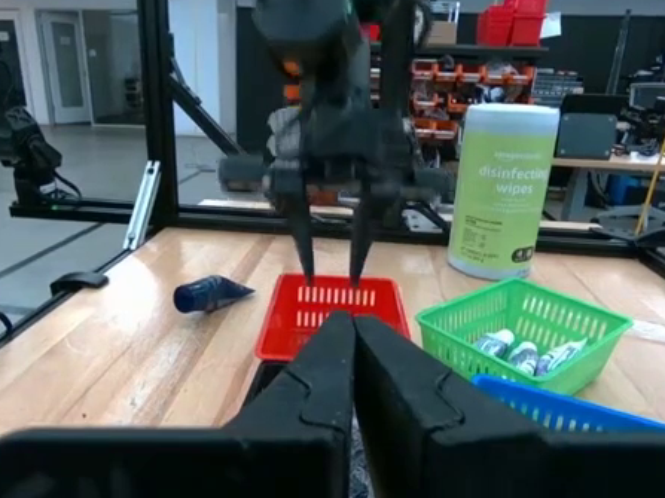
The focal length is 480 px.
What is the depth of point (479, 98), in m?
2.272
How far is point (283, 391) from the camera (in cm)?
6.8
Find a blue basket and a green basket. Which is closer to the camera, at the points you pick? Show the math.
Blue basket: at (564, 414), depth ≈ 29.6 cm
Green basket: at (548, 318), depth ≈ 46.3 cm
Comparison: 29.6 < 46.3
Closer to the camera: blue basket
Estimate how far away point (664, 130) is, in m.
2.608
